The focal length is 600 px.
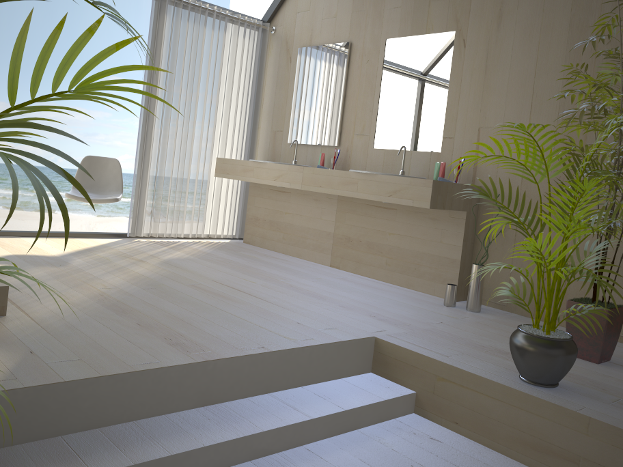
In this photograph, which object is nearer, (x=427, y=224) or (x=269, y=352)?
(x=269, y=352)

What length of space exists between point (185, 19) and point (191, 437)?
13.2 feet

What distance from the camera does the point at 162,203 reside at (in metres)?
5.26

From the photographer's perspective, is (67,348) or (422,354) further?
(422,354)

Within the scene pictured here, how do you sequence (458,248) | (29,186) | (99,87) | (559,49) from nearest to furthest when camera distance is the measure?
(99,87) < (559,49) < (458,248) < (29,186)

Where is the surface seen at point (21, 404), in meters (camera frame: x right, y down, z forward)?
(-0.86, 0.51, 1.85)

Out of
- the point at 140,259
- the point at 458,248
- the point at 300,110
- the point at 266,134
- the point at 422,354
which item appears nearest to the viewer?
the point at 422,354

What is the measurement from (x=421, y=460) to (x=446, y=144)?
2.50 meters

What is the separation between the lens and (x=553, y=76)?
11.9ft

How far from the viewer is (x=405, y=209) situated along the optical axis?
431 cm

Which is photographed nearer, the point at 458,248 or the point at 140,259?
the point at 458,248

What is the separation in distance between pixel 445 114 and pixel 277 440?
2.79 metres

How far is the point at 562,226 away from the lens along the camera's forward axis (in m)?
2.25

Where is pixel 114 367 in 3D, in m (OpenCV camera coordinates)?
(-0.67, 0.45, 2.10)

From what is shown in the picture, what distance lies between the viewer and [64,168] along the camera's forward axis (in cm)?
1432

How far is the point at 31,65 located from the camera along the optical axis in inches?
537

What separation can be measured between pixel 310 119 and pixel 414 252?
1.69 meters

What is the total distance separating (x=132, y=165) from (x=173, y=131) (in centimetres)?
1036

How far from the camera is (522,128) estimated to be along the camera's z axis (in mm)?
2199

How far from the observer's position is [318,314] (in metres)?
3.21

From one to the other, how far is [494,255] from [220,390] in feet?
7.43

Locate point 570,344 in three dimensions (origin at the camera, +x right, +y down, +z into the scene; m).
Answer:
(1.00, 0.43, 2.36)

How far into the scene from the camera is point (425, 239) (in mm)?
4176
